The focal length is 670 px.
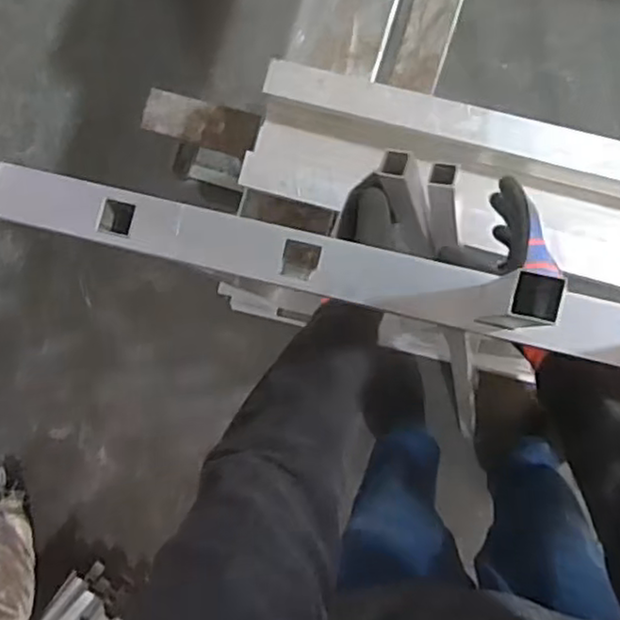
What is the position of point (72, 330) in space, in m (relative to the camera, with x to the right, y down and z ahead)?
(-0.529, 0.038, 1.466)

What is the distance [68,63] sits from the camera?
1.433m

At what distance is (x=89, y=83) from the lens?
1.442 m

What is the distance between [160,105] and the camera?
0.878m

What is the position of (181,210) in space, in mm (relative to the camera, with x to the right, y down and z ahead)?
(-93, -73, 473)

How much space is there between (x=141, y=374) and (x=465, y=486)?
0.731 meters

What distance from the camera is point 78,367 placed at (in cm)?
148.6

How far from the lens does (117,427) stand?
1.506 m

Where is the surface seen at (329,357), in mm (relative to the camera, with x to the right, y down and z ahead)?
(13, 34, 515)

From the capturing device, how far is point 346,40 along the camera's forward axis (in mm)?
792

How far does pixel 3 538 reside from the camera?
1.379 meters

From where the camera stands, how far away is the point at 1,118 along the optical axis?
145.9 centimetres

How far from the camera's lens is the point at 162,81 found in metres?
1.405

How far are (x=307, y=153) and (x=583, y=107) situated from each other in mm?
848

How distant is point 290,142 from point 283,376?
13.89 inches
